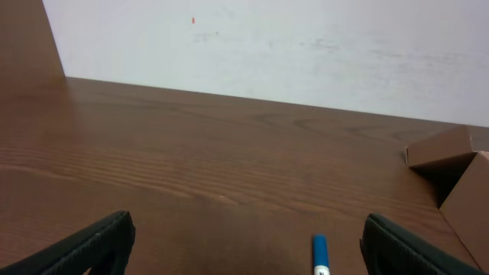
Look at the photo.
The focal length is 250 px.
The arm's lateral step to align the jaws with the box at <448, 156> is 277 millimetres right.
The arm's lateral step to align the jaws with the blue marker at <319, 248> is 80 millimetres right.
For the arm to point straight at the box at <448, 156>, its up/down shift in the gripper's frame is 98 millimetres down.
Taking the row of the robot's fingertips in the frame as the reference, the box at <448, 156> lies above it.
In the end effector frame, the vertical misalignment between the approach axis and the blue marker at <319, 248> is 153 millimetres down.
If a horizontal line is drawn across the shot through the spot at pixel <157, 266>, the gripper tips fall above it.
